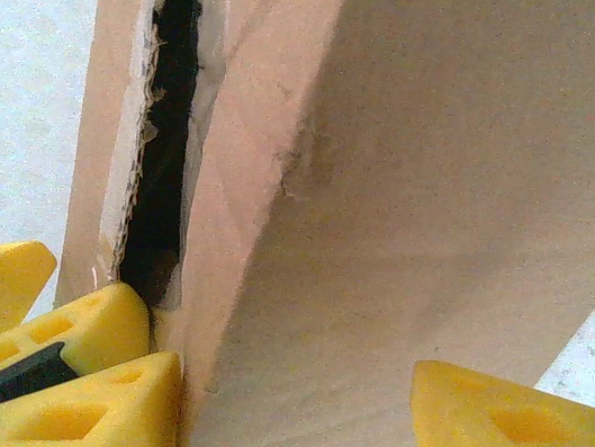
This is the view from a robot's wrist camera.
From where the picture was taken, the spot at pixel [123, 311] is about 121 mm away.
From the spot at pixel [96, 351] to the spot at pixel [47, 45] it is 590 mm.
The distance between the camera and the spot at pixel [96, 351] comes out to 109 mm.
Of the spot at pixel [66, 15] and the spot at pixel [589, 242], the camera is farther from the spot at pixel [66, 15].
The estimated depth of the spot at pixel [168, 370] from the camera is 85 mm.
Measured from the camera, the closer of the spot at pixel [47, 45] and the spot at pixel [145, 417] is the spot at pixel [145, 417].
